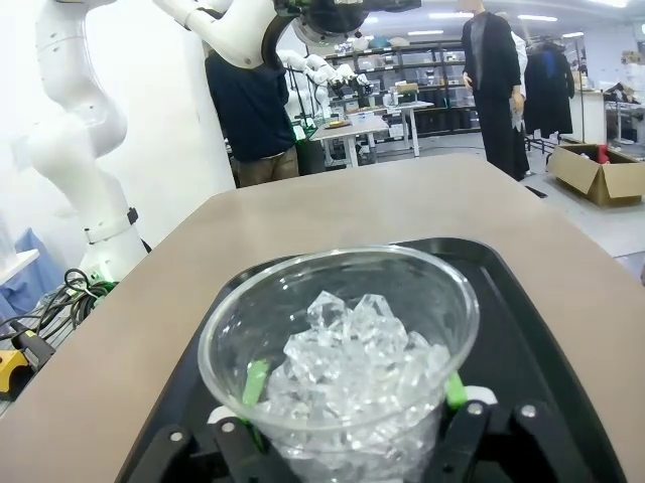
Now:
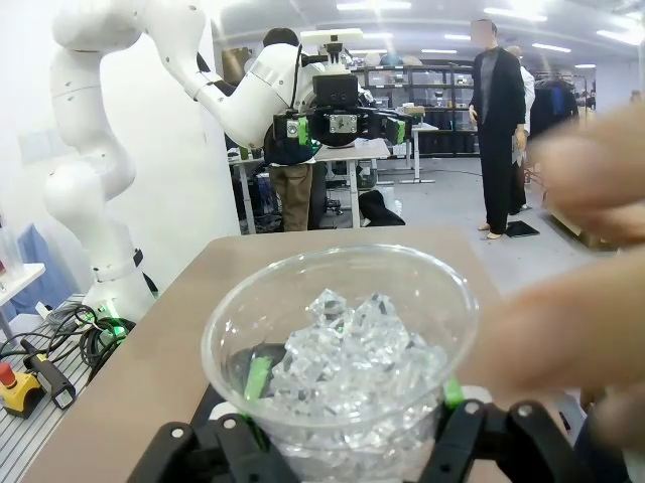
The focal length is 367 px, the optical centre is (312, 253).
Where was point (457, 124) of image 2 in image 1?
[451, 101]
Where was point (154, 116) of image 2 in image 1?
[145, 100]
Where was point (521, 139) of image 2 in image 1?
[519, 101]
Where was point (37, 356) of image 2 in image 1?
[26, 333]
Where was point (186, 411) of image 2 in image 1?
[183, 334]
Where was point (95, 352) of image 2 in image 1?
hidden
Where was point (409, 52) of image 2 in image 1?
[396, 35]
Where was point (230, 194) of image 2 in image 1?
[229, 176]
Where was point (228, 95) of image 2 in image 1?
[220, 18]
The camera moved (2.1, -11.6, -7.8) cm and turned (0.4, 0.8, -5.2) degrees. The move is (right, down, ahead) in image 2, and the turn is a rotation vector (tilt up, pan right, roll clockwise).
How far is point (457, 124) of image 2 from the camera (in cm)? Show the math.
In image 1: (451, 101)
Lens distortion: too large to triangulate
Depth ≈ 532.1 cm
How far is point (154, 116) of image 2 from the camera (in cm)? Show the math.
In image 1: (145, 100)
Lens distortion: too large to triangulate
Depth ≈ 160.1 cm
